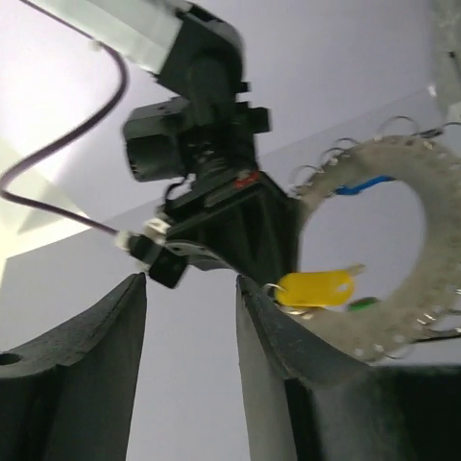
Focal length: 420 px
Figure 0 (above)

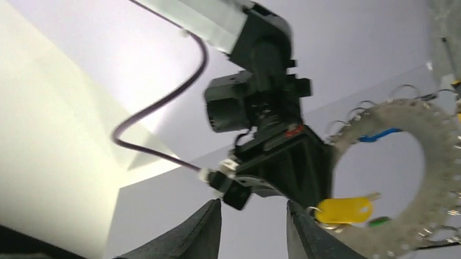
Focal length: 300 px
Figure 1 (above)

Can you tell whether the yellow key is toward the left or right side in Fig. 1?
right
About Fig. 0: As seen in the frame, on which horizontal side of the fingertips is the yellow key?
right
